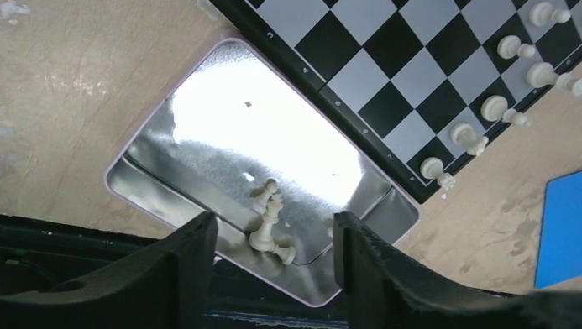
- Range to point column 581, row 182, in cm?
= 35.4
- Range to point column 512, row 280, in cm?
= 41.0
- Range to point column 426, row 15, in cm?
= 23.0
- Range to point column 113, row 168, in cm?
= 21.8
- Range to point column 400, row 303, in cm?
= 6.0
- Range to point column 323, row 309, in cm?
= 35.6
